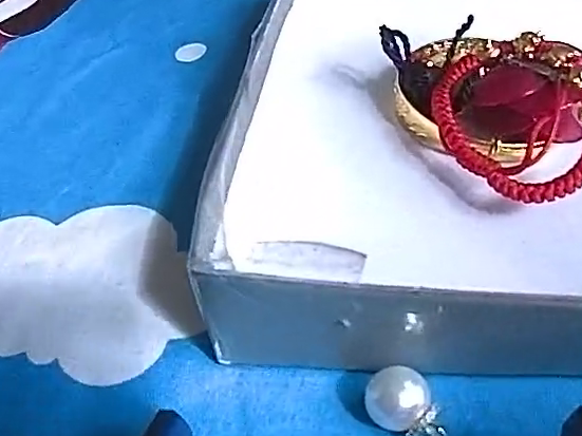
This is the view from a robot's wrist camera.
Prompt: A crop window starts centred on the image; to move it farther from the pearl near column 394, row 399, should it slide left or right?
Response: left

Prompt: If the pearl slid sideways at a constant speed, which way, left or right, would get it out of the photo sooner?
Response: right

